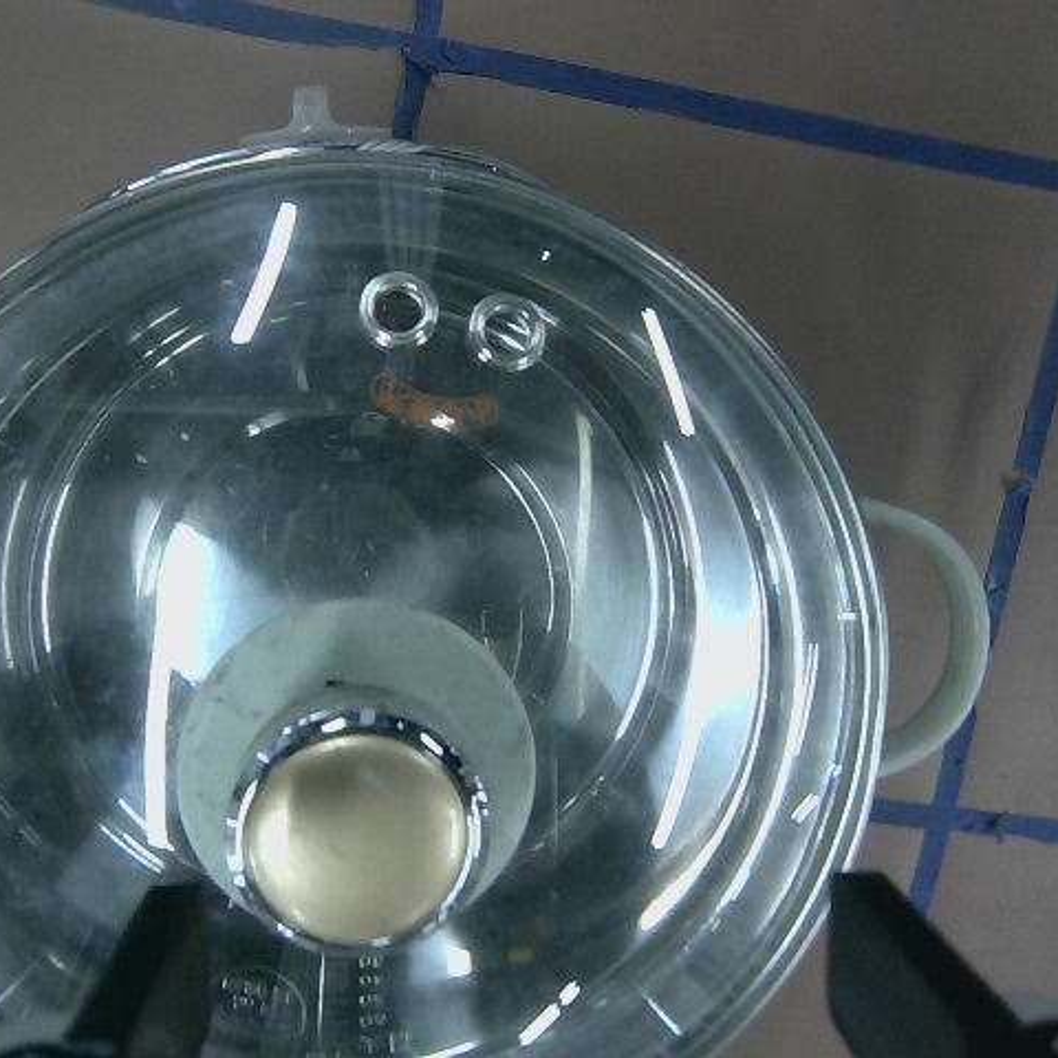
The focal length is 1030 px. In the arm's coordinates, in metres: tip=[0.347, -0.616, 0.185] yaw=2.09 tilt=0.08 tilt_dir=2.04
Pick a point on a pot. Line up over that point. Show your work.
Pot: pixel (225, 673)
Where the gripper would land: (498, 862)
Error right in the picture: about -0.047 m
Error up in the picture: about 0.029 m
Picture right, in the arm's axes = (cos(yaw), sin(yaw)) = (cos(2.09), sin(2.09)) = (-0.496, 0.868)
Picture up, in the arm's axes = (-sin(yaw), cos(yaw)) = (-0.868, -0.496)
Move = error right * picture right + error up * picture up = -0.047 * (-0.496, 0.868) + 0.029 * (-0.868, -0.496) = (-0.002, -0.055) m
Target = tip + move = (0.347, -0.616) + (-0.002, -0.055) = (0.345, -0.671) m
Length of the move = sqrt((-0.002)^2 + (-0.055)^2) = 0.055 m
Lined up before the move (within 0.02 m)? 0.055 >= 0.02, so no
